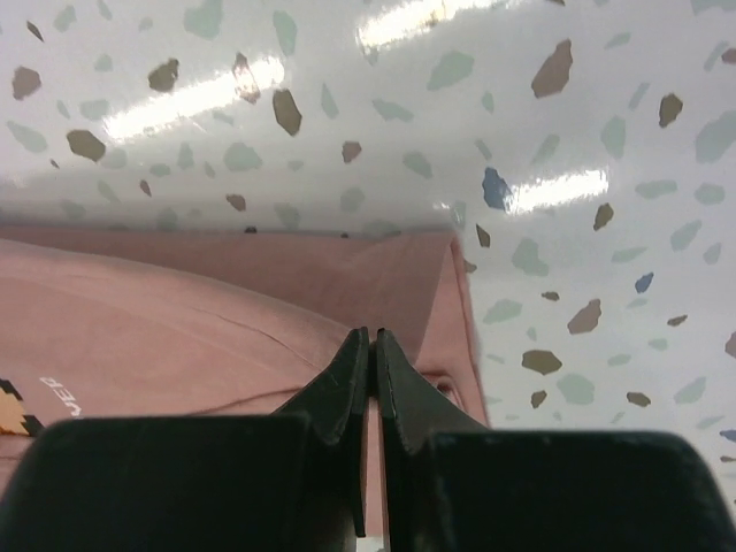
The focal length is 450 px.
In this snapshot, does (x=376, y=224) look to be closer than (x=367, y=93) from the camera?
No

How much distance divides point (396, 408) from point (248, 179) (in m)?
0.18

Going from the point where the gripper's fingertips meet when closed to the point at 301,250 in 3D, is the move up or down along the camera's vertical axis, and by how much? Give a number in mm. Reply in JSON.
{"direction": "up", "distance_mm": 35}

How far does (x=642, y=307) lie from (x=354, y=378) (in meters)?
0.18

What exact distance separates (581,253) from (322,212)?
5.01 inches

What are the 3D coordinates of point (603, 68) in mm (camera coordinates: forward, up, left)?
(179, 86, -90)

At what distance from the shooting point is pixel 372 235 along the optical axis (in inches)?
9.01

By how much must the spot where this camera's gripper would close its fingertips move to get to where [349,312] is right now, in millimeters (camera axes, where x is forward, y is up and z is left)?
(68, 4, 12)

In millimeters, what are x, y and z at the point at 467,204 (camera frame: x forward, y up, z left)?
(213, 37, -43)

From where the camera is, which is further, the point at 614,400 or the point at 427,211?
the point at 614,400

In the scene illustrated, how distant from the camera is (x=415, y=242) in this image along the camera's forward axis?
0.22 meters

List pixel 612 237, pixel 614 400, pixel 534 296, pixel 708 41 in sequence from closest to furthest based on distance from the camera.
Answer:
pixel 708 41
pixel 612 237
pixel 534 296
pixel 614 400

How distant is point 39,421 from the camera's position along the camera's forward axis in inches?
13.51

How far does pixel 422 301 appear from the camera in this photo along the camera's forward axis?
19.8 cm

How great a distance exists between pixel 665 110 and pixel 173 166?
227mm

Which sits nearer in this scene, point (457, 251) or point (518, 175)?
point (518, 175)

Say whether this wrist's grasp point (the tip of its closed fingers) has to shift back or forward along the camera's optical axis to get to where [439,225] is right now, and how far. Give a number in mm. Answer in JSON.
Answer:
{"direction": "forward", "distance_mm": 71}

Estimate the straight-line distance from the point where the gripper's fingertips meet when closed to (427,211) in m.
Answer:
0.09

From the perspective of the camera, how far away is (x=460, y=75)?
18.9 centimetres

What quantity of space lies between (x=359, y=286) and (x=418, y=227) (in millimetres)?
41

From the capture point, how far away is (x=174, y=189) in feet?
0.77

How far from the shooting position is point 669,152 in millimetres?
188

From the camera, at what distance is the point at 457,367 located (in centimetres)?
25.2

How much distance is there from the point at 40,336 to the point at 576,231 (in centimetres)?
33.5

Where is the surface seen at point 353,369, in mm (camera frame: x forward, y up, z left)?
(103, -20, 5)

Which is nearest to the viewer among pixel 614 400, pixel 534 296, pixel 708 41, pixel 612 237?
pixel 708 41

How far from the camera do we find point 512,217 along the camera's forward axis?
213 millimetres
